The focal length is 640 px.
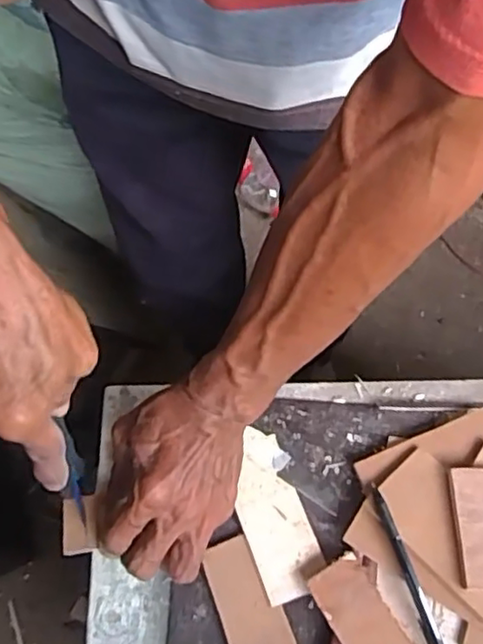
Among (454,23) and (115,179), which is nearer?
(454,23)

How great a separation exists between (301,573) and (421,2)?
1.168 ft

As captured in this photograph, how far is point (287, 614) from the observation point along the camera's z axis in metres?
0.428

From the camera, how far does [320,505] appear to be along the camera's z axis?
1.510 feet

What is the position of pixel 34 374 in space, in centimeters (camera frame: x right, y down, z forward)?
(-10.2, 2.6, 32.6)

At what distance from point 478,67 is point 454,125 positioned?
0.112 ft

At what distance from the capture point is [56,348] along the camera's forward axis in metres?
0.331

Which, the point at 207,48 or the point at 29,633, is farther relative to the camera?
the point at 29,633

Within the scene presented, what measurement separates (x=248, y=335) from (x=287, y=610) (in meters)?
0.196

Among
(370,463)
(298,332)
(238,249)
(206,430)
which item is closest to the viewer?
(298,332)

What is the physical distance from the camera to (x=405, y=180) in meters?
0.275

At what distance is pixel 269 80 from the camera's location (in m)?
0.436

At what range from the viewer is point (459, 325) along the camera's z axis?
115.4cm

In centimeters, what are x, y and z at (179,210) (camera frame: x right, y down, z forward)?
(-6.3, -11.4, 66.9)

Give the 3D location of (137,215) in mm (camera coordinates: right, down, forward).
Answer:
(-105, -109, 666)

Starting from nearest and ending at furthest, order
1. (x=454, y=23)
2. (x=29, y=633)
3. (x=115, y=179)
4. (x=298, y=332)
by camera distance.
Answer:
(x=454, y=23) → (x=298, y=332) → (x=115, y=179) → (x=29, y=633)

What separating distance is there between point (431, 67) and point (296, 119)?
0.254 meters

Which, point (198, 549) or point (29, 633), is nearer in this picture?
point (198, 549)

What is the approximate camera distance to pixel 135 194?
64.5 centimetres

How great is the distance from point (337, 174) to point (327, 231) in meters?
0.027

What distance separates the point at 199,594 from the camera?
43.8cm

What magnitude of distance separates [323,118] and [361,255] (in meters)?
0.209

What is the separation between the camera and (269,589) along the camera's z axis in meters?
0.432
